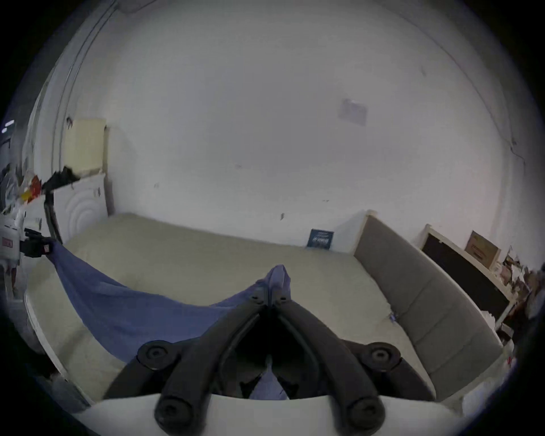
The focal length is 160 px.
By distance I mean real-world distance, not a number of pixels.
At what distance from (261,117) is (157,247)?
1.017 metres

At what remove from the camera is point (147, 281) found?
547 millimetres

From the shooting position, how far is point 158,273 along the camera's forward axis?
24.28 inches

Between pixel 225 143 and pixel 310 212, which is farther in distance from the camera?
pixel 310 212

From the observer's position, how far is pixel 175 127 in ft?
2.899

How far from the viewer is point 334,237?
1.112 m

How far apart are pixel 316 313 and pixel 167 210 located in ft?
3.934

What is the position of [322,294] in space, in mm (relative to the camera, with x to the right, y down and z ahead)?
(233, 357, 683)

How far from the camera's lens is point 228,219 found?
1.086 meters

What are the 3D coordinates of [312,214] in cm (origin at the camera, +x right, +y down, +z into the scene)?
(27.0, -2.4, 106.3)

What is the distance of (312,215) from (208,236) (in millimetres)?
733

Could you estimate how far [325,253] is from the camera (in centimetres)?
106.8

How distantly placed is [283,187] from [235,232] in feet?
1.507

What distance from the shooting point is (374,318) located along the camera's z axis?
0.510m

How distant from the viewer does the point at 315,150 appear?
933 millimetres

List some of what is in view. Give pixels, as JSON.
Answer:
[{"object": "grey padded headboard", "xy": [428, 299]}]

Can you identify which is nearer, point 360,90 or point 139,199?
point 360,90
